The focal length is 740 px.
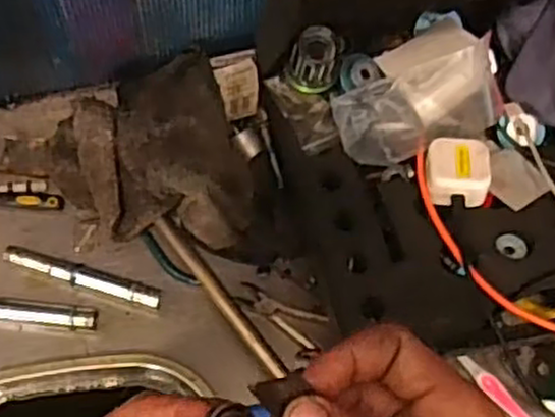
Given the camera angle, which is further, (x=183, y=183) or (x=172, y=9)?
(x=172, y=9)

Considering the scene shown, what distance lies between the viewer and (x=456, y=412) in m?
0.279

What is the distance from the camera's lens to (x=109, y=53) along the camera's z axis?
61.3cm

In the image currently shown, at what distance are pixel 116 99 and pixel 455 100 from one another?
29.0 cm

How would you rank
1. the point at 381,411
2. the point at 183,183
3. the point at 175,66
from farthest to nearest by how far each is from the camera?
the point at 175,66
the point at 183,183
the point at 381,411

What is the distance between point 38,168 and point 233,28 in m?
0.202

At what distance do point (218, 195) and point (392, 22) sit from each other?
21.4 centimetres

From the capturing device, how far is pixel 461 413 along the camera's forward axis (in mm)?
279

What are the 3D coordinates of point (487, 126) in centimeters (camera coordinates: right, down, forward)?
(16.3, -6.3, 58.1)

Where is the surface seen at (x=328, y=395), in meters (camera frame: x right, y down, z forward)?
(0.019, 0.068, 0.271)

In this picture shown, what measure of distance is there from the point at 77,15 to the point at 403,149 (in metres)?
0.270

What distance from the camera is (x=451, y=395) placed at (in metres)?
0.283

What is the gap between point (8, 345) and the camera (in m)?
0.565

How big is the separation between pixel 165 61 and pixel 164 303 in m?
0.209

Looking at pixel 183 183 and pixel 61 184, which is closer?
pixel 183 183

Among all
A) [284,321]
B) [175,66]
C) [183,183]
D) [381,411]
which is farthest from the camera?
[175,66]

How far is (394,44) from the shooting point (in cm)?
62.2

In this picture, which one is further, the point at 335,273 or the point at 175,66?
the point at 175,66

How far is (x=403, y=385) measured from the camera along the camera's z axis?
28.6cm

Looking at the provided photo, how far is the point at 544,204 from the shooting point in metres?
0.559

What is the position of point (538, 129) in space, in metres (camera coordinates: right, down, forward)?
(0.210, -0.063, 0.604)

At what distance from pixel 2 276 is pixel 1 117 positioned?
0.146m

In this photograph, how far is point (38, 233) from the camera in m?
0.598
